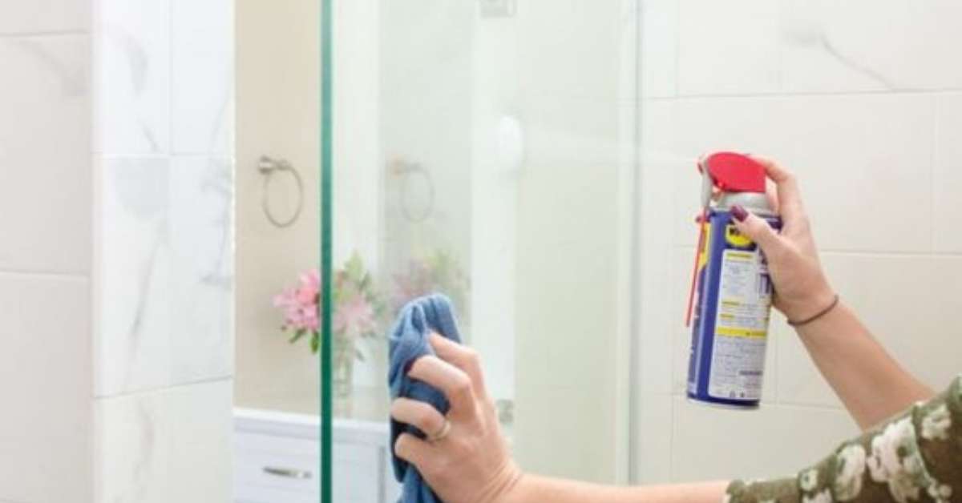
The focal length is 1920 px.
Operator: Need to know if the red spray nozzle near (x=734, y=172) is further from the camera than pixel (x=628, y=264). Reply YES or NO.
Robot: NO
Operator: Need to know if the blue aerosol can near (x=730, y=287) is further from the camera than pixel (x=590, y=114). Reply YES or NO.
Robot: NO
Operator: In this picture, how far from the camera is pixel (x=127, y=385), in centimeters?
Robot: 177.1 centimeters
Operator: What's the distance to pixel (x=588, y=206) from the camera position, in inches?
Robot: 81.9 inches
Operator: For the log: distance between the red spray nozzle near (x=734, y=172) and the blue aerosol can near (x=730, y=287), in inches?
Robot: 4.4 inches
